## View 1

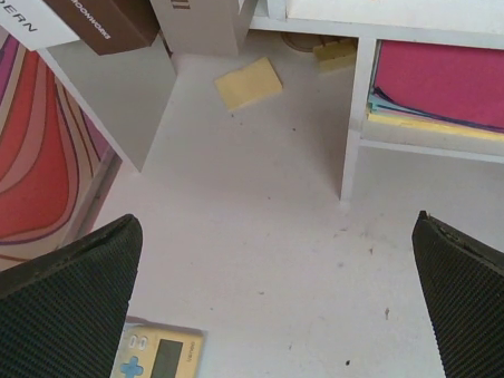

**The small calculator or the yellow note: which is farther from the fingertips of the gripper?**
The yellow note

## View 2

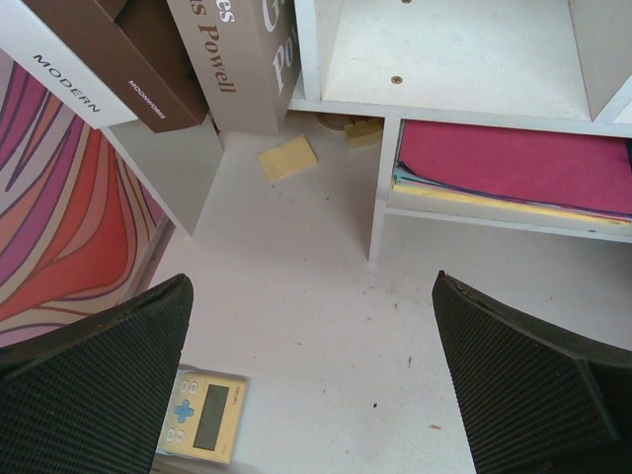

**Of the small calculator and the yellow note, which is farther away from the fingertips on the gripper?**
The yellow note

